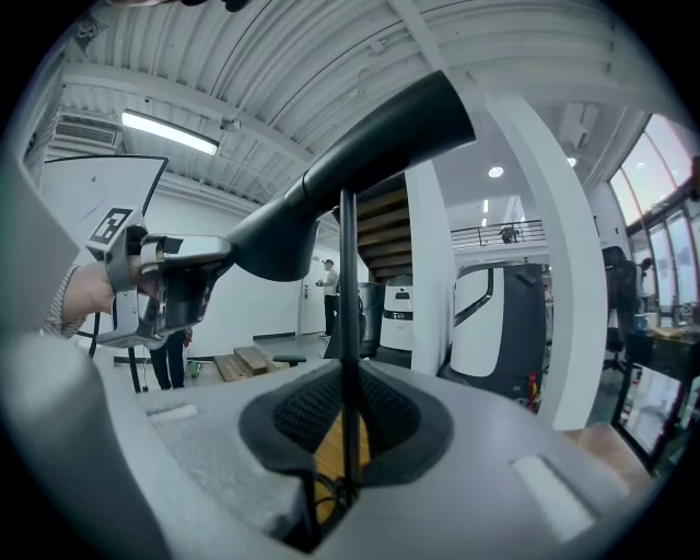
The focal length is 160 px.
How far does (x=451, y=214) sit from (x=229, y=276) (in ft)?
24.14

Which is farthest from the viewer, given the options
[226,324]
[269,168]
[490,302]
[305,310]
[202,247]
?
[305,310]

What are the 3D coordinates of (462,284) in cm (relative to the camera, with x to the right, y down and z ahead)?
(85.8, 4.3, 114.7)

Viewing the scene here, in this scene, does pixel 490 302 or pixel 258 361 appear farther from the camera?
pixel 258 361

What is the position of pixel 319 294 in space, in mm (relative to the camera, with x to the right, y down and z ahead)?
(-767, 372, 3915)

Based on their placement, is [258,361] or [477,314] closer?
[477,314]

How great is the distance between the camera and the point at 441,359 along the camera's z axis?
1504 mm

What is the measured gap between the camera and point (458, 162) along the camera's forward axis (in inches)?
129.81

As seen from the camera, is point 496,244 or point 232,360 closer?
point 232,360

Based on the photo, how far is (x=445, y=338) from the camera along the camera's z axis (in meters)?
1.72

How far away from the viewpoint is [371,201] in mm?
2239

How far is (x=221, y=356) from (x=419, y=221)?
10.672 ft

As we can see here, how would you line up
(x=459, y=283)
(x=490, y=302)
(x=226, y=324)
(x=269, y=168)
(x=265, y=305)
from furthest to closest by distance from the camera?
(x=265, y=305) > (x=226, y=324) > (x=269, y=168) > (x=459, y=283) > (x=490, y=302)

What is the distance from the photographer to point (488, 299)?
3.085 feet

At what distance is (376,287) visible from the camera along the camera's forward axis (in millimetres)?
2404

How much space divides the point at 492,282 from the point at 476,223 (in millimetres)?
6387

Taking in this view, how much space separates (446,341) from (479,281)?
3.750ft

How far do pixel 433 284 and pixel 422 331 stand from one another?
40.1cm

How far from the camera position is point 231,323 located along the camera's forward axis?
241.4cm

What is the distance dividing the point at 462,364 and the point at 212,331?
330.2 centimetres

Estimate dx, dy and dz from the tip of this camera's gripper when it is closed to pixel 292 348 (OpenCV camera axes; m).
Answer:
(-1.015, 1.139, 2.534)

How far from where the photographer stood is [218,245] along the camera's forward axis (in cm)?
15.8

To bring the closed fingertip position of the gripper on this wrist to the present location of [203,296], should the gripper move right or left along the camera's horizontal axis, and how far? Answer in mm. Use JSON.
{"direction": "left", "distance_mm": 182}

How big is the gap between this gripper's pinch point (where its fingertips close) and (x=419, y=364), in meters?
1.15

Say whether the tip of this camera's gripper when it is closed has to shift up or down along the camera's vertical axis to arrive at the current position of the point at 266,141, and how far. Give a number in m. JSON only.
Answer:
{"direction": "up", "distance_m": 1.552}

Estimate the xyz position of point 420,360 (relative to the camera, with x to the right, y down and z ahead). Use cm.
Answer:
(46.7, 55.1, 101.1)

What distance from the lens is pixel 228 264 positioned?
0.18 metres
